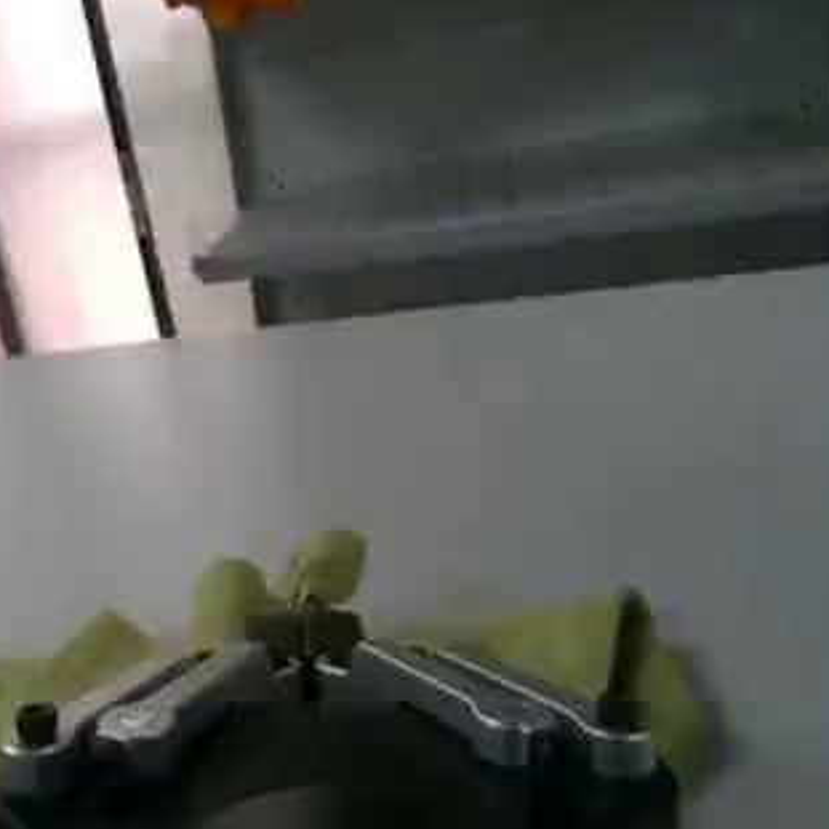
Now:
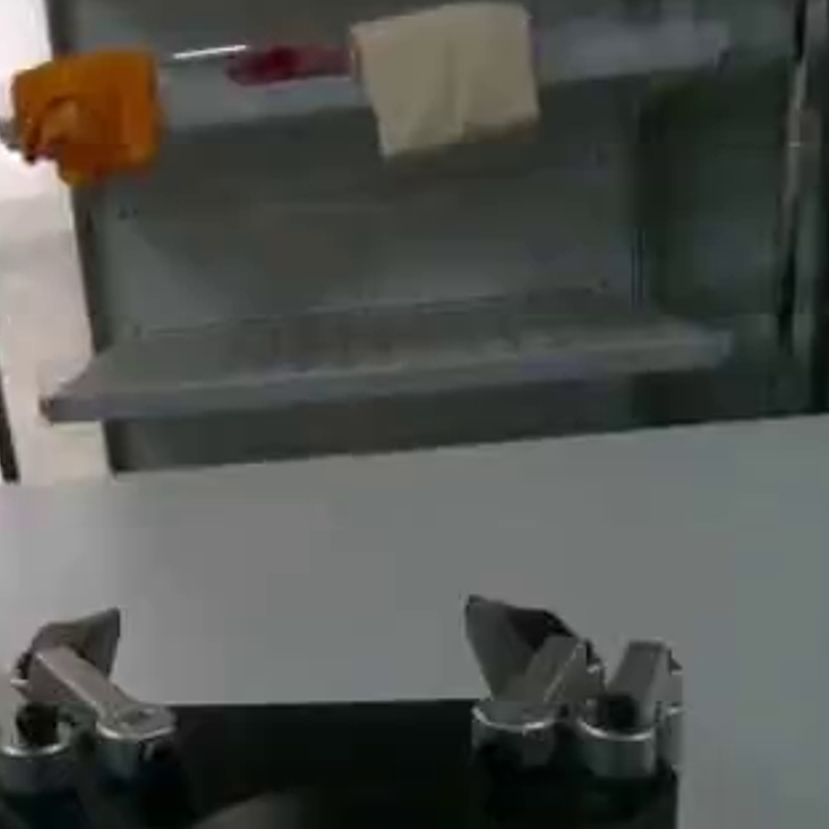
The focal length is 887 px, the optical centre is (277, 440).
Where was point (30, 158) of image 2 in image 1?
[172, 5]
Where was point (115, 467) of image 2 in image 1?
[263, 323]
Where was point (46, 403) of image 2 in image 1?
[197, 263]
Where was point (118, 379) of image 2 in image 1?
[265, 236]
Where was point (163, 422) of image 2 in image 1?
[315, 275]
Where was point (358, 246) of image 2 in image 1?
[519, 79]
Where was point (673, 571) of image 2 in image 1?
out of view
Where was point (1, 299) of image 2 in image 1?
[143, 161]
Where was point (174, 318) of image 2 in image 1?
[321, 170]
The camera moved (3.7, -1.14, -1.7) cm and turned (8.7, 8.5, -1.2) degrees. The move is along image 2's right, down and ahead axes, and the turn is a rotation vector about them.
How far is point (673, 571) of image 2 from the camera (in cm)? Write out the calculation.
Same point in image 1: out of view, so can't triangulate
Estimated depth ≈ 40.8 cm
